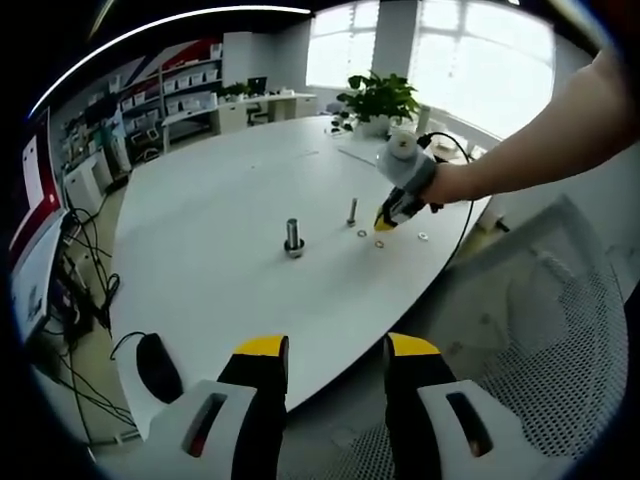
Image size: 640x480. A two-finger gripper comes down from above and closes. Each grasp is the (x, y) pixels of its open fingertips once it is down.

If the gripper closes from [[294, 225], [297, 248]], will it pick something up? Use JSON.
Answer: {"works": true}

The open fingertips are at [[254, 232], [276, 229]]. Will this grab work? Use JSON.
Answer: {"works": false, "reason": "misses"}

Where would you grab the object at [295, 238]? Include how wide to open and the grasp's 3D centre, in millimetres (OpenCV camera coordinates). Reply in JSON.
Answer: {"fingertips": [[281, 237], [304, 238]], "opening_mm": 39, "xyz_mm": [-65, -9, 343]}

